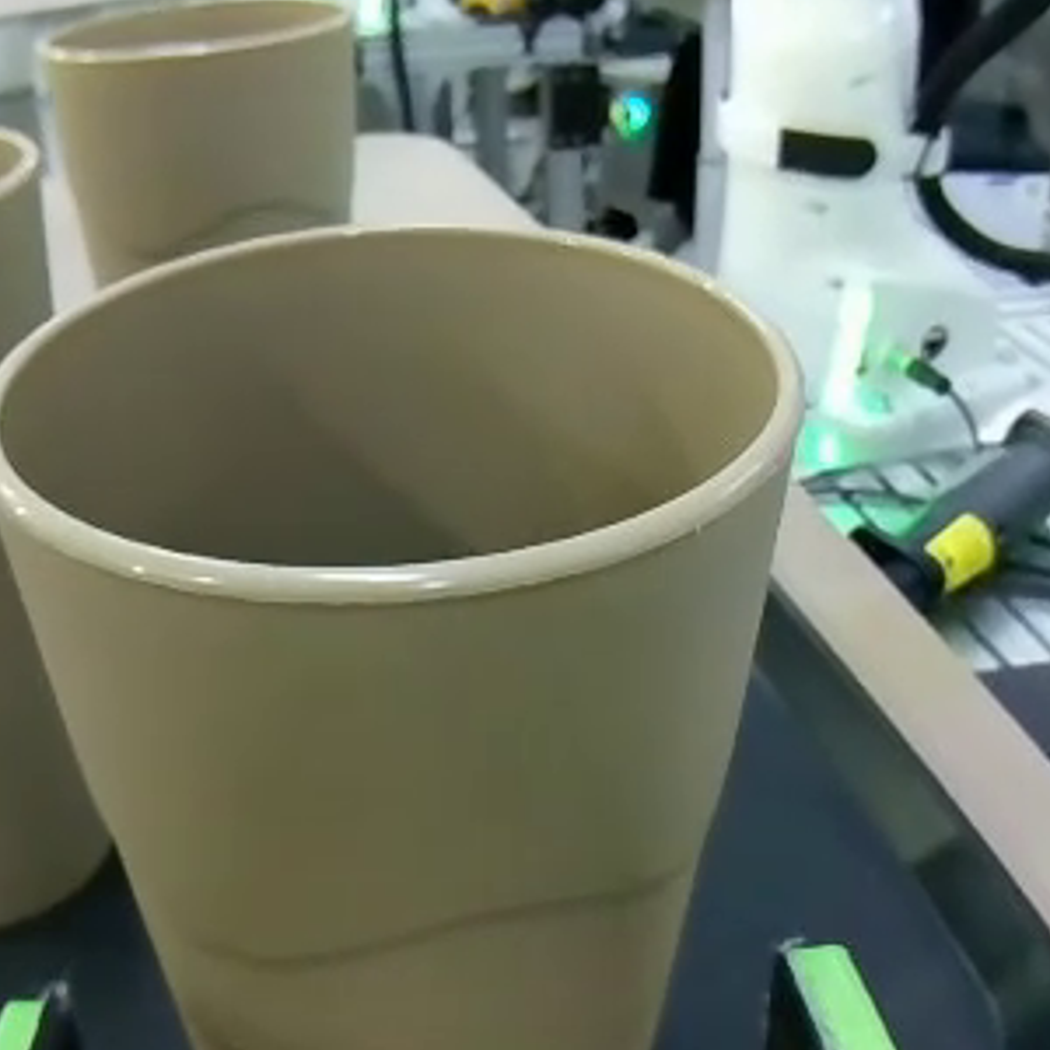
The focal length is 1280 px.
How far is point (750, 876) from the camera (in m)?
0.270
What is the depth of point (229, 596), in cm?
9.8
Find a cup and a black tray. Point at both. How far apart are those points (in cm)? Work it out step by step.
Cup: at (393, 519), depth ≈ 18.3 cm
Black tray: at (852, 852), depth ≈ 27.1 cm
Difference in the image plane ≈ 12.9 cm
Depth difference = 27.1 - 18.3 = 8.8 cm
Total distance = √(difference in the image plane² + depth difference²) = √(12.9² + 8.8²) = 15.6 cm
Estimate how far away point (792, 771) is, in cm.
29.5
